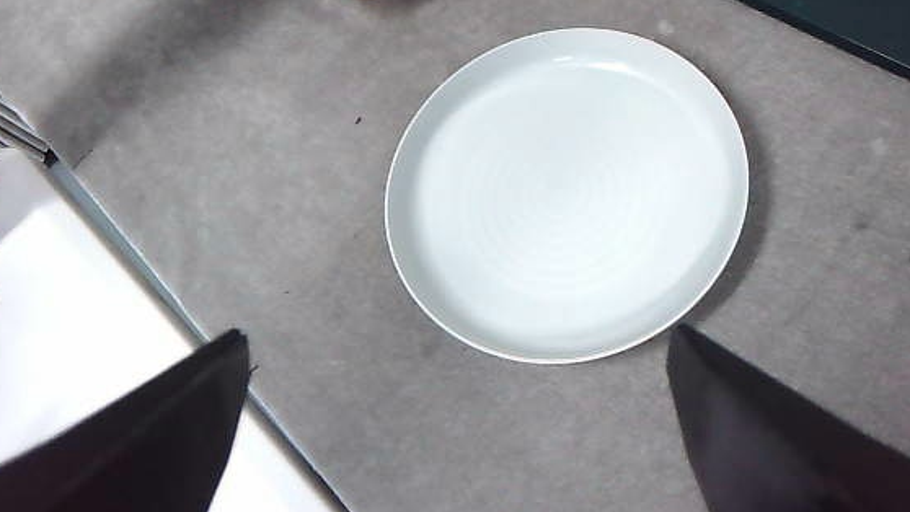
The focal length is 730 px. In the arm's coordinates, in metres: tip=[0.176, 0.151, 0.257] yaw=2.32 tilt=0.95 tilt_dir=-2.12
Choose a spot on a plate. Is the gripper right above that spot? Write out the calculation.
Plate: pixel (568, 194)
Where the gripper would land: (648, 509)
Gap right in the image ≈ -0.020 m
Gap up in the image ≈ 0.149 m
Image right, in the arm's axes = (cos(yaw), sin(yaw)) = (cos(2.32), sin(2.32)) = (-0.681, 0.732)
Image up, in the arm's axes = (-sin(yaw), cos(yaw)) = (-0.732, -0.681)
Move = gap right × image right + gap up × image up = -0.020 × (-0.681, 0.732) + 0.149 × (-0.732, -0.681) = (-0.095, -0.116) m
Goal = tip + move = (0.176, 0.151) + (-0.095, -0.116) = (0.081, 0.035) m
Distance to move = √((-0.095)² + (-0.116)²) = 0.150 m
Lined up (within 0.02 m)? 0.150 ≥ 0.02, so no
